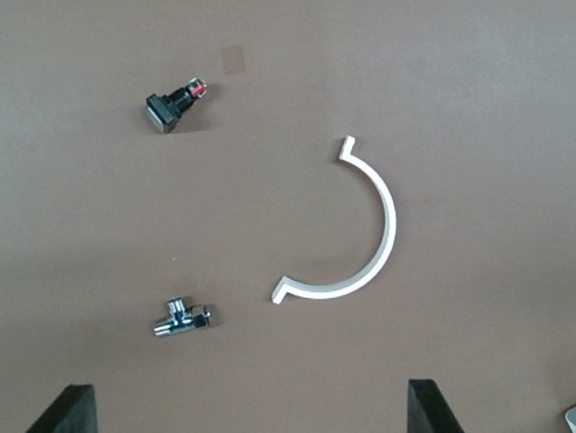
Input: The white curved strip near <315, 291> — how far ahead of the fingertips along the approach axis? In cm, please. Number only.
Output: 40.0
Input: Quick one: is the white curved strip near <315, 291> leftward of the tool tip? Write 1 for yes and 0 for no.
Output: 0
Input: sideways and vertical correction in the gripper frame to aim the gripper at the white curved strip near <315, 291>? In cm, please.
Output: 3.9 to the right, 7.7 down
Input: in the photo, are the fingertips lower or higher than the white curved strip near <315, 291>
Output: lower
